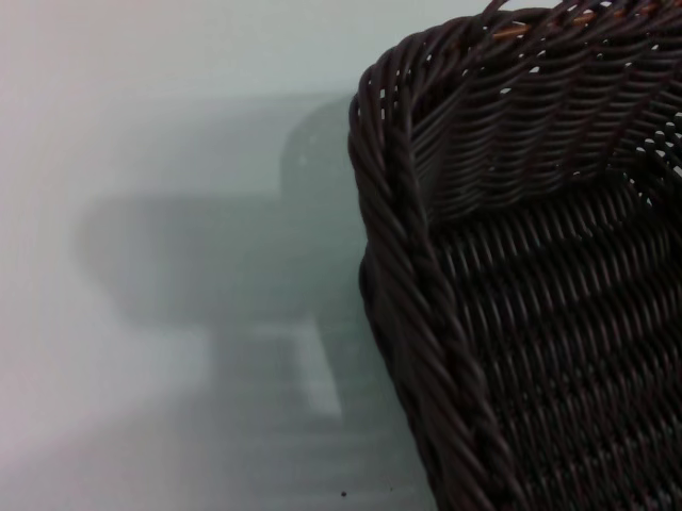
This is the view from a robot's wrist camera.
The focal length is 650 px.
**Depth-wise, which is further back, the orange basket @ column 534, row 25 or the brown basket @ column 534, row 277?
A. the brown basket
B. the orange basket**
A

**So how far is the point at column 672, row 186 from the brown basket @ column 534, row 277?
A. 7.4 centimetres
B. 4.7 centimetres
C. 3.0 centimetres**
A

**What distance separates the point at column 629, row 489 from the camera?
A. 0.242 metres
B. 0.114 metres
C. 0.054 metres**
A

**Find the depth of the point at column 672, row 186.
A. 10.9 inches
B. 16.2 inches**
A

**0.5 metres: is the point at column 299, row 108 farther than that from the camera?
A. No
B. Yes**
A

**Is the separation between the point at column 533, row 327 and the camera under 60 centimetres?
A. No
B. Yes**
B

